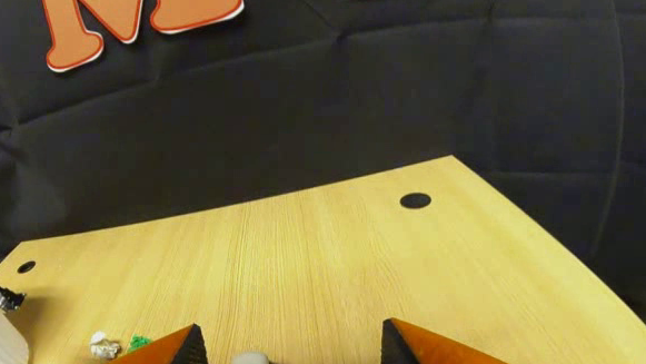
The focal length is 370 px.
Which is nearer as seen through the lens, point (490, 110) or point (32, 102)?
point (32, 102)

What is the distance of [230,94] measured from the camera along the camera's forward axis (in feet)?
1.771

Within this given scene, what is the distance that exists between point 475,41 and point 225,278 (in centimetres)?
61.0

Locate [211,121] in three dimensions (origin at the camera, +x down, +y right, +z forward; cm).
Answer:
(-11.2, -18.2, 55.9)

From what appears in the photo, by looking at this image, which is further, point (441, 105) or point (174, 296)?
point (441, 105)

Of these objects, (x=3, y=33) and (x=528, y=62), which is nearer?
(x=3, y=33)

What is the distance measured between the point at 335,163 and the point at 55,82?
0.530 metres

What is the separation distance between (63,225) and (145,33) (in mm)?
491

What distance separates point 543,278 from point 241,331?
1.155 ft

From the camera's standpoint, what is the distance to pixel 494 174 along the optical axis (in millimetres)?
701

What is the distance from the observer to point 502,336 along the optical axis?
11.39 inches

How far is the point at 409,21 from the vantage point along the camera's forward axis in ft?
1.735

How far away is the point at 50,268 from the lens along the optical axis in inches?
20.13

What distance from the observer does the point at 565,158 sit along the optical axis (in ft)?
2.185

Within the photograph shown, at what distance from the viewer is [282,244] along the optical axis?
1.688 ft

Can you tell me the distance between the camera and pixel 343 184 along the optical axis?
668mm

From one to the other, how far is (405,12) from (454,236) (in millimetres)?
404

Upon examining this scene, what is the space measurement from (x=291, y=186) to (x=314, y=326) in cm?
34.5

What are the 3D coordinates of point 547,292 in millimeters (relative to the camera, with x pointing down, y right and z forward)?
(139, 254, 322)

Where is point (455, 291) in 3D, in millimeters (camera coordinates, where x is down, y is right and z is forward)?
(139, 152, 367)

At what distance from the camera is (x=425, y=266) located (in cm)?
41.9
